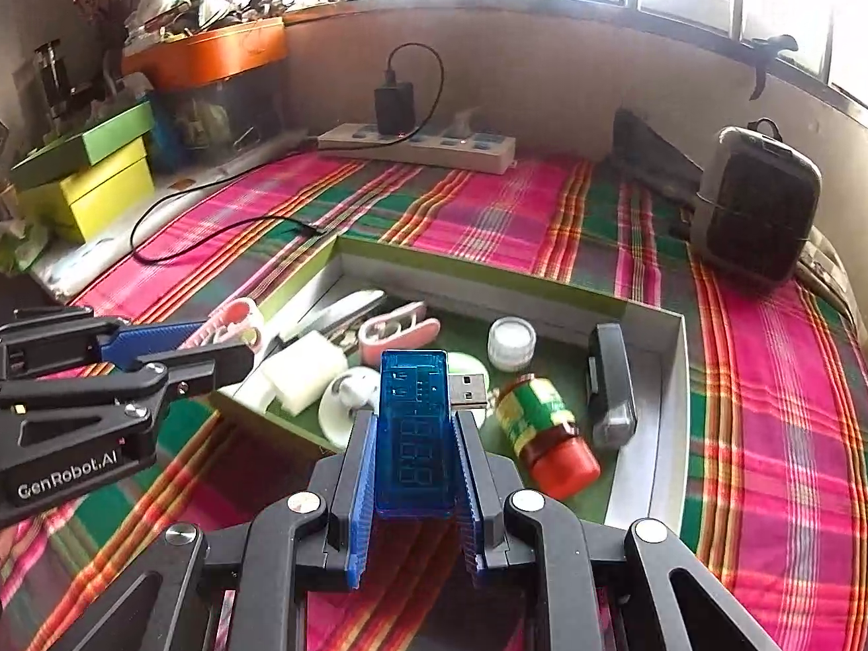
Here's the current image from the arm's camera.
What's the grasp width for the white round cap @ 513,339 in centimetres?
2.7
Which of these two is further from the camera: the blue USB meter @ 413,434, the white round cap @ 513,339?
white round cap
